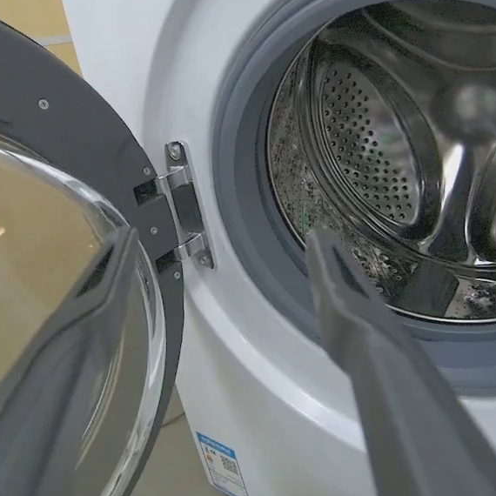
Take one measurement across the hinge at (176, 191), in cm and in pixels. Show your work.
True size ≈ 12.0 cm
Endpoints: (166, 146), (193, 259)
Apparent size = √((193 − 166)² + (259 − 146)²) = 116 px
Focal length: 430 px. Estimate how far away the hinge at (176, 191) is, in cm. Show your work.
Depth = focal length × true size ÷ apparent size = 430 × 12.0 ÷ 116 = 44.5 cm
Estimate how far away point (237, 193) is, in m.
0.402
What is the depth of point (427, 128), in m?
0.610
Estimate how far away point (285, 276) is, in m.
0.427
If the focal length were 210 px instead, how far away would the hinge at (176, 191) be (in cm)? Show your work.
Depth = focal length × true size ÷ apparent size = 210 × 12.0 ÷ 116 = 21.7 cm
